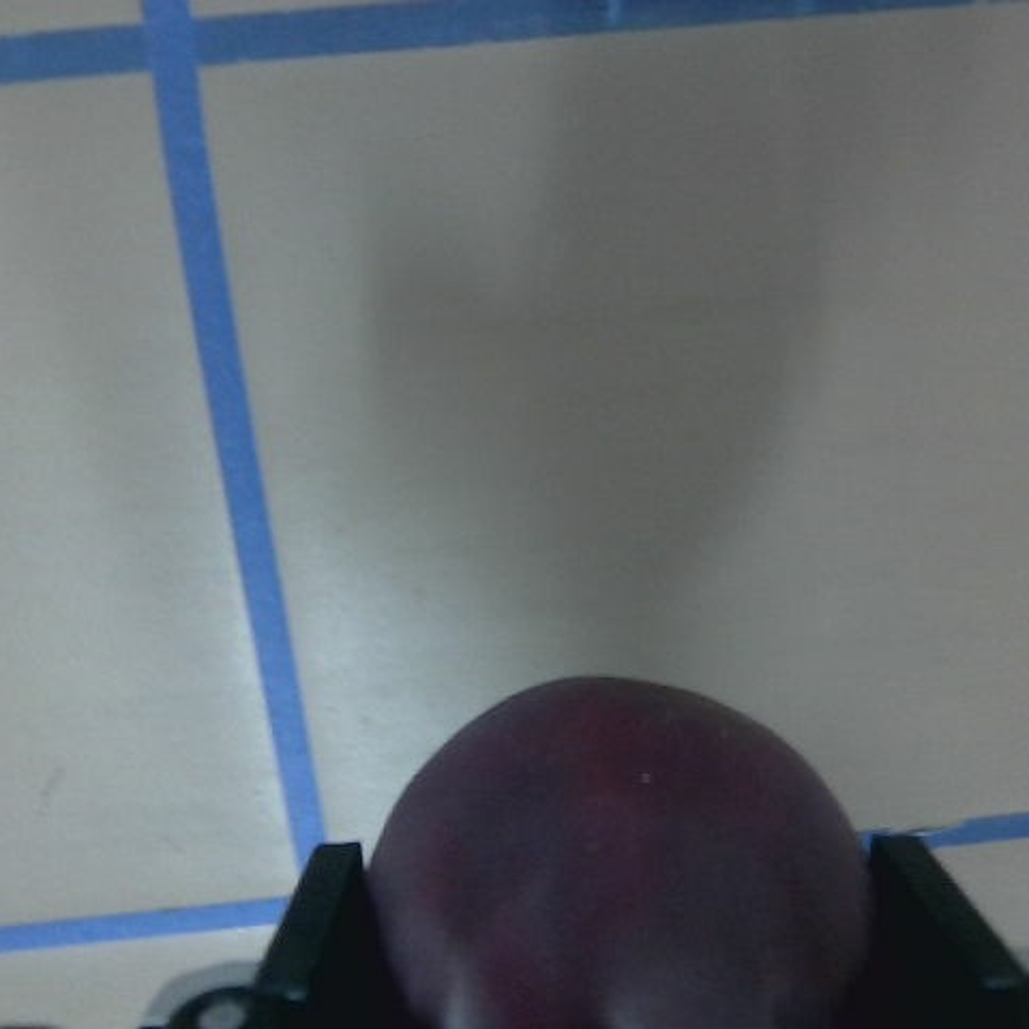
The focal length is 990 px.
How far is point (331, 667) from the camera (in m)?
0.28
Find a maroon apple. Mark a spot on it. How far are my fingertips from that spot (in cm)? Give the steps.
Where the fingertips would meet: at (612, 875), depth ≈ 16.0 cm
Maroon apple: at (612, 856), depth ≈ 12.5 cm
Ahead = object depth - fingertip depth = 12.5 - 16.0 = -3.5 cm
Right of the fingertips ≈ -0.3 cm
Down from the fingertips ≈ -1.5 cm
Distance = √(ahead² + right² + down²) = √((-3.5)² + (-0.3)² + (-1.5)²) = 3.8 cm
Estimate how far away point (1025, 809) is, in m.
0.31
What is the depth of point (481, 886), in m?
0.12
